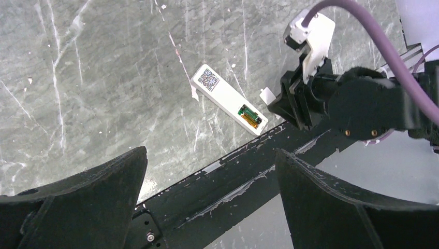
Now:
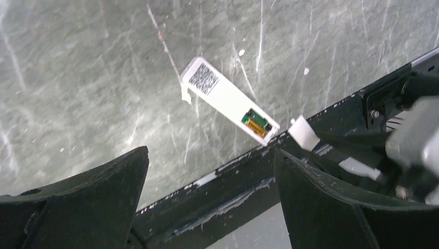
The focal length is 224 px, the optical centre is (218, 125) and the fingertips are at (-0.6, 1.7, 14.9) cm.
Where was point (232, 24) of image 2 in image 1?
[225, 46]
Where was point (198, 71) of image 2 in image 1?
[204, 73]
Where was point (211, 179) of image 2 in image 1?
[217, 168]
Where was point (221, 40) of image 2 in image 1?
[218, 56]
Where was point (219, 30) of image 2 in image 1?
[216, 50]
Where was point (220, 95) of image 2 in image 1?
[220, 93]
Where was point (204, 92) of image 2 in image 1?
[208, 88]
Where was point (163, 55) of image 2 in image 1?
[179, 65]
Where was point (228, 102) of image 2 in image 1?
[227, 99]
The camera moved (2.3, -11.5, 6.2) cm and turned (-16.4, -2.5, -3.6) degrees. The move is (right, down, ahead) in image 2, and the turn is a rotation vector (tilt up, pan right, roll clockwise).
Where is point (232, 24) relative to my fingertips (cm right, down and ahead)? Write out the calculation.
Same point in image 1: (225, 46)
Lens distortion: small
Without the rotation = (225, 46) rotated by (16.4, 2.5, 3.6) degrees = (245, -36)
Shift in y = -36 - 24 = -60 px
Pixels from centre = -36 - 125 = -161 px
Depth = (focal length · move down - pixels from centre · move ahead) / shift = (224 · (-11.5) - (-161) · 6.2) / (-60) = (-2576 - (-998.2)) / (-60) = -1577.8 / (-60) = 26.3 cm
Right of the camera = (x - centre x) · depth / focal length = (232 - 218) · 26.3 / 224 = 1.6 cm
Down from the camera = (y - centre y) · depth / focal length = (24 - 125) · 26.3 / 224 = -11.9 cm
From the fingertips = (right, down, depth) - fingertips = (1.6, -11.9, 26.3) - (-0.6, 1.7, 14.9) = (2.2, -13.6, 11.4) cm
Between the fingers? no
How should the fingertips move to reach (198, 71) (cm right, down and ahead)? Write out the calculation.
Same point in image 1: (204, 73)
Lens distortion: small
Without the rotation = (204, 73) rotated by (16.4, 2.5, 3.6) degrees = (219, -2)
Shift in y = -2 - 71 = -73 px
Pixels from centre = -2 - 125 = -127 px
Depth = (focal length · move down - pixels from centre · move ahead) / shift = (224 · (-11.5) - (-127) · 6.2) / (-73) = (-2576 - (-787.4)) / (-73) = -1788.6 / (-73) = 24.5 cm
Right of the camera = (x - centre x) · depth / focal length = (198 - 218) · 24.5 / 224 = -2.2 cm
Down from the camera = (y - centre y) · depth / focal length = (71 - 125) · 24.5 / 224 = -5.9 cm
From the fingertips = (right, down, depth) - fingertips = (-2.2, -5.9, 24.5) - (-0.6, 1.7, 14.9) = (-1.6, -7.6, 9.6) cm
Between the fingers? no
